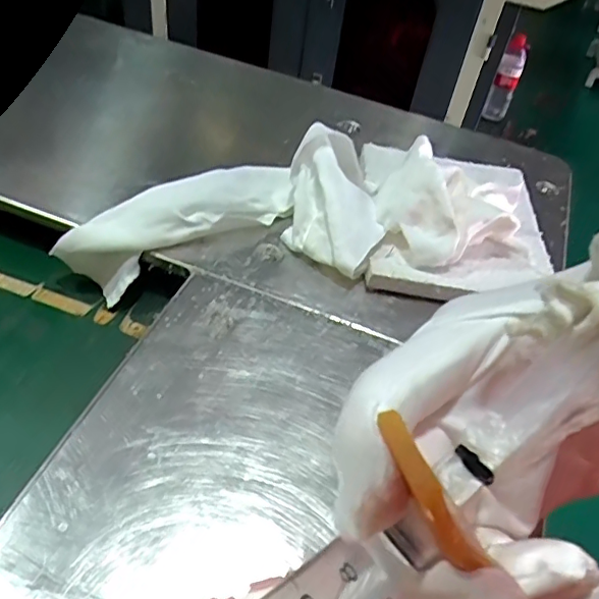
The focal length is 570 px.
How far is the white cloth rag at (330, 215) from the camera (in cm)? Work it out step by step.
Edges: (49, 252), (540, 233)
True size ≈ 34.7 cm
Size in the image = sqrt((540 - 49)^2 + (252 - 233)^2) = 491 px
Distance = focal length * true size / size in the image = 570 * 34.7 / 491 = 40.3 cm
